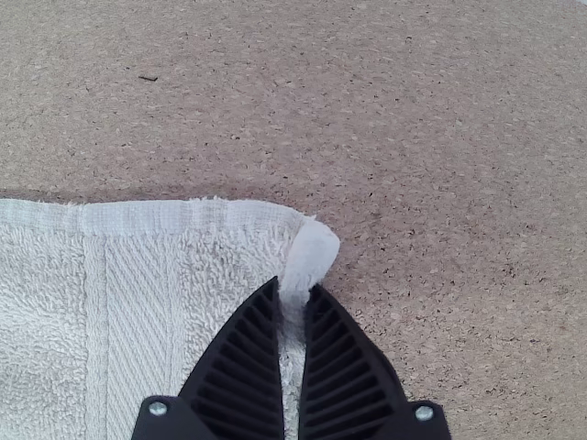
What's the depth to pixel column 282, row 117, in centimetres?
~13.3 cm.

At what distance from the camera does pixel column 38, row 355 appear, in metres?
~0.128 m.

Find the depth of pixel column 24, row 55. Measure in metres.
~0.136 m.

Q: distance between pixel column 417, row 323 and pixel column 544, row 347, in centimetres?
~4.1 cm.

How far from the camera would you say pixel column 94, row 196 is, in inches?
~5.2 in.

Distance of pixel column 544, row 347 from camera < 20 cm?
Yes.

